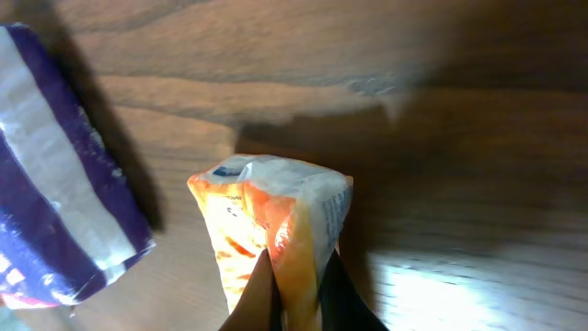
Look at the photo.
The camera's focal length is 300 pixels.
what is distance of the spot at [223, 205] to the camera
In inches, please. I'd say 3.8 in.
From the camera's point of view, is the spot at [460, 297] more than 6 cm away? yes
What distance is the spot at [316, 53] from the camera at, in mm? Somewhere near 81 mm.
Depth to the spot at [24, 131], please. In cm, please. It's 12.8 cm away.
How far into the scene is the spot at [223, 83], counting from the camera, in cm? Estimated at 10.1 cm.
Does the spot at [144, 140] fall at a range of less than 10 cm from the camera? no
